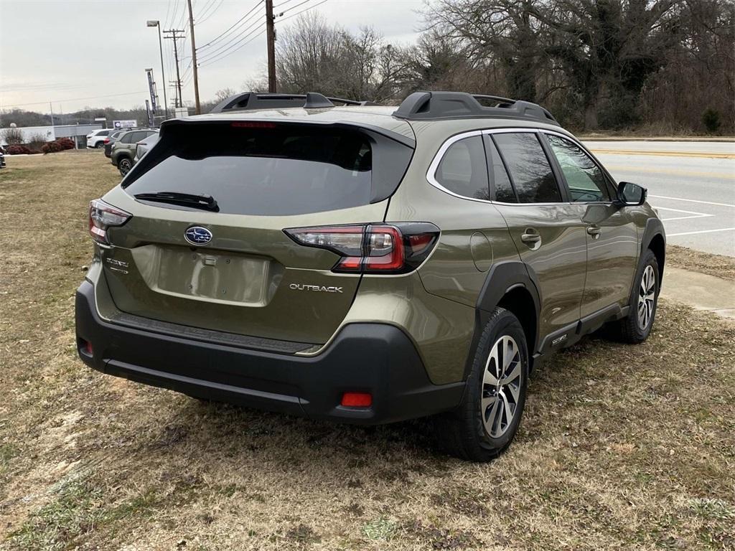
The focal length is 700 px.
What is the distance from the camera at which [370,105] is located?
13.3 ft

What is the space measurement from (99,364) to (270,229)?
1204mm

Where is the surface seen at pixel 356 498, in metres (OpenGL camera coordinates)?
(-0.05, -1.02, -3.22)

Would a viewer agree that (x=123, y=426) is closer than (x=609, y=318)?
Yes

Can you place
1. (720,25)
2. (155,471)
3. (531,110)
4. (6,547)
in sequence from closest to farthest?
(6,547), (155,471), (531,110), (720,25)

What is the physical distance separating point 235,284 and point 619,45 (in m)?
42.2

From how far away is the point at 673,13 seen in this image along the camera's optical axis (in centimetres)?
3834

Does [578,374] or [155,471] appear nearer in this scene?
[155,471]

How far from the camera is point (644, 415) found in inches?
162

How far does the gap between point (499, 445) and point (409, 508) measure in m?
0.66

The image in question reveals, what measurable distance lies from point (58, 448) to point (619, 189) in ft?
12.9

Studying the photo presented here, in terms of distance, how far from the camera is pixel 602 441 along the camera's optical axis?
12.4 feet

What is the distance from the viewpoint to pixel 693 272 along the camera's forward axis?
7.83 meters

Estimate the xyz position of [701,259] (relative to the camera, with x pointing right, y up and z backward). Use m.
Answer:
(4.03, 0.19, -8.46)

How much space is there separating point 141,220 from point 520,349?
6.54 ft

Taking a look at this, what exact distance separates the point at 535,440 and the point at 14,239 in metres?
9.19

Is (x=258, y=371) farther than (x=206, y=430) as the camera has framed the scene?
No

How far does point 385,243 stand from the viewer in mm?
2848

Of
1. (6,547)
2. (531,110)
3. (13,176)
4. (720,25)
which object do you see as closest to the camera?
(6,547)

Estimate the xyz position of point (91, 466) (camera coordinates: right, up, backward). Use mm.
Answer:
(-1389, -963, -3535)

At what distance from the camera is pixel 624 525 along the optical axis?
9.90 feet

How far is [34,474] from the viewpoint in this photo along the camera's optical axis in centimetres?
349

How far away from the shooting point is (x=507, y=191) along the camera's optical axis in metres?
3.73
